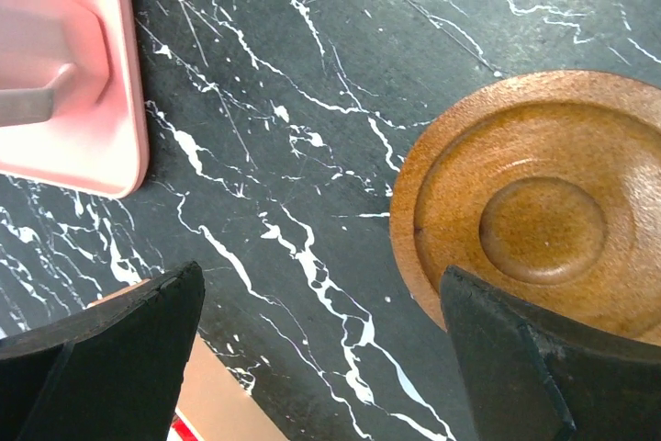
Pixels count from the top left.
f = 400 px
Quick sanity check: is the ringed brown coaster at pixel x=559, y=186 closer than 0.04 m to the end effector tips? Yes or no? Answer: No
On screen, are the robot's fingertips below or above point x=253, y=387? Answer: Above
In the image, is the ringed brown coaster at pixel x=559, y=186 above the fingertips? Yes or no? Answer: Yes
